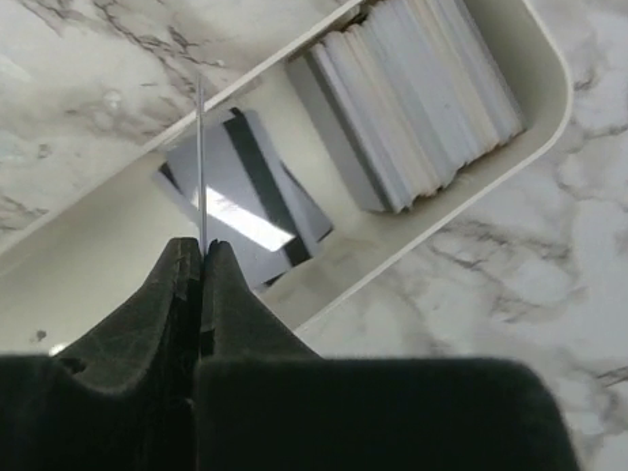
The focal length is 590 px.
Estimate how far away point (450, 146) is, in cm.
27.2
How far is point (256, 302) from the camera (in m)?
0.099
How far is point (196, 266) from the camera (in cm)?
12.2
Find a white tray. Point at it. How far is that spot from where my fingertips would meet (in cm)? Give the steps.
Where the fingertips would meet: at (205, 251), depth ≈ 14.9 cm
White tray: at (72, 264), depth ≈ 30.7 cm
Forward = object depth − fingertip depth = 30.7 − 14.9 = 15.8 cm
Right of the fingertips ≈ -7.5 cm
Down from the fingertips ≈ 2.7 cm
Straight-line distance = √(forward² + right² + down²) = √(15.8² + (-7.5)² + 2.7²) = 17.7 cm
